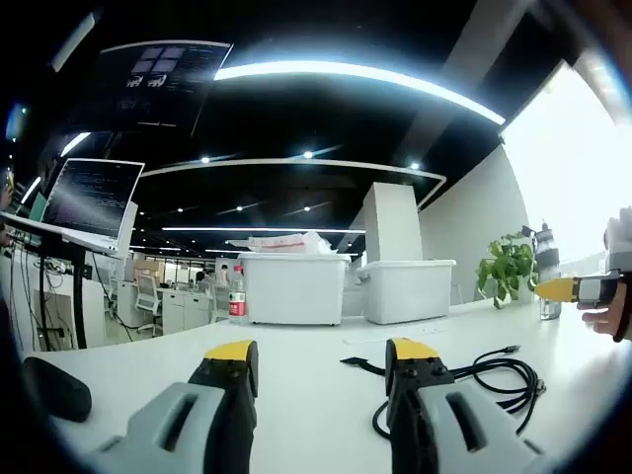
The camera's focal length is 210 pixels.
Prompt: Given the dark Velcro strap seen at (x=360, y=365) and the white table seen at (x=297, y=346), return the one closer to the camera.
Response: Looks like the dark Velcro strap.

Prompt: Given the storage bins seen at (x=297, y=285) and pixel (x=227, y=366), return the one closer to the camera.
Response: Looks like pixel (x=227, y=366).

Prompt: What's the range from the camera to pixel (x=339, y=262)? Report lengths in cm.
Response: About 75 centimetres.

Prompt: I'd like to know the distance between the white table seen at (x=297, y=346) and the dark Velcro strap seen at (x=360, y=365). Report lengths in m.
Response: roughly 0.19 metres

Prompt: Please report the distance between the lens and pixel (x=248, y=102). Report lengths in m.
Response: Estimated at 1.95 metres.

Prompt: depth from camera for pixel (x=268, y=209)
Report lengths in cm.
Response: Close to 447 centimetres.

